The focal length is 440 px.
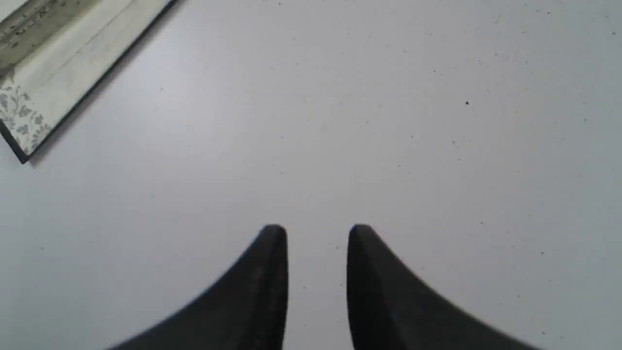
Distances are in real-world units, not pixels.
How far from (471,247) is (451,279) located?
0.019 meters

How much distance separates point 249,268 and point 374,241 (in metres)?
0.031

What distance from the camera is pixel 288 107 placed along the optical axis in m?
0.251

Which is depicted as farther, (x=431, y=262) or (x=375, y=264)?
(x=431, y=262)

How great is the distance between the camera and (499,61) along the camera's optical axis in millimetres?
227

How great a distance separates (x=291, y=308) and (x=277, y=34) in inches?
6.10

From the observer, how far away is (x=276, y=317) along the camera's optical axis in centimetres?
9.6

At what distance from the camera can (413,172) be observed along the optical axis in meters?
0.234

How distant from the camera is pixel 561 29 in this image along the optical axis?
222 mm

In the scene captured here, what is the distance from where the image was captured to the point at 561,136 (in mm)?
220

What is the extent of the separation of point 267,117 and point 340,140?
0.044 m

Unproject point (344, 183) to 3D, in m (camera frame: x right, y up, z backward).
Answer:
(0.017, -0.018, -0.242)

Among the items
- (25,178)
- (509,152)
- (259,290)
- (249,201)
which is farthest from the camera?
(25,178)

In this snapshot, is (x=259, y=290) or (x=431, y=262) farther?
(x=431, y=262)

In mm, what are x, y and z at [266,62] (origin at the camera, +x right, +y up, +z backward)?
(-28, 50, -255)

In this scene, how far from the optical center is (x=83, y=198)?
277 millimetres

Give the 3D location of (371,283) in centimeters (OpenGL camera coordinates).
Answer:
(1.1, -2.5, -8.4)

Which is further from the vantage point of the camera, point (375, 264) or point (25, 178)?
point (25, 178)

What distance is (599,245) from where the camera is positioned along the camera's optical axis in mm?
214

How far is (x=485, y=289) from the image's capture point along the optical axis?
224 mm

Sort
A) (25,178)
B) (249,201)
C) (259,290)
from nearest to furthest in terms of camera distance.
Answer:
(259,290) < (249,201) < (25,178)

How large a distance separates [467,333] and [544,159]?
18.2cm

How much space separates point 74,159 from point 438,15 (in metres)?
0.234
